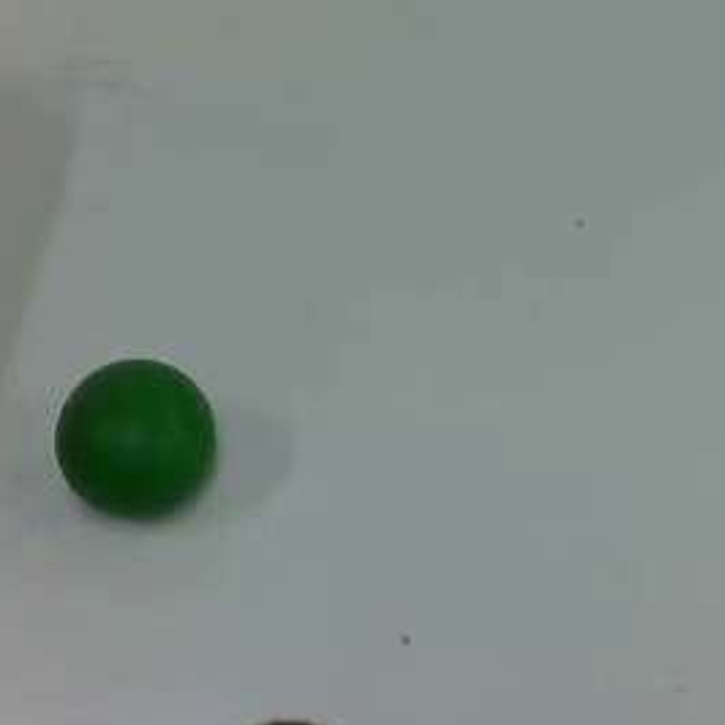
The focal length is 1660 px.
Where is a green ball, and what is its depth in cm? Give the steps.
Pixel: (140, 440)
Endpoints: (55, 440), (216, 440)
Size in the image = 216 - 55 = 161 px
Physical size: about 4.4 cm
Depth = focal length * physical size / size in the image = 1660 * 4.4 / 161 = 45.4 cm
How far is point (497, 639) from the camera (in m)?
0.450
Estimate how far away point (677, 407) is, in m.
0.505
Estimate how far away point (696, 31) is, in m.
0.627
